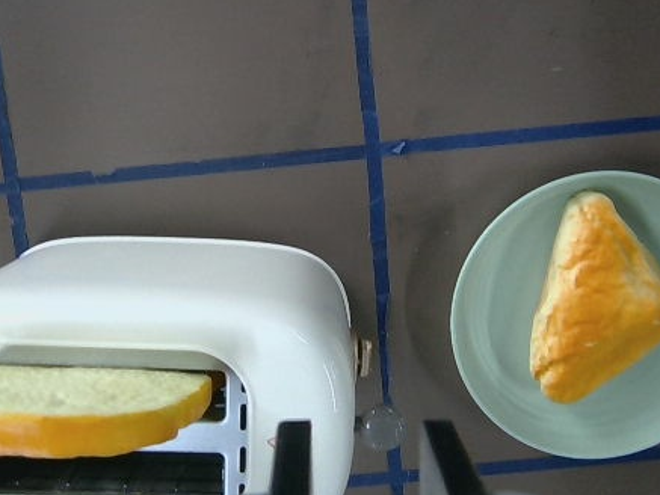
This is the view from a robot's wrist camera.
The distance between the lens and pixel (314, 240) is 48.2 cm.
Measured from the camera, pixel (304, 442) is 14.6 cm away.
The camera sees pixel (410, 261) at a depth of 48.6 cm.
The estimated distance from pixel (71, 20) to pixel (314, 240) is 21.8 cm.
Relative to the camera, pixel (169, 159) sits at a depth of 46.9 cm.
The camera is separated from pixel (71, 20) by 44.9 cm.
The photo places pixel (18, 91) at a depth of 45.8 cm.
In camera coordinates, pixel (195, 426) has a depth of 34.0 cm.
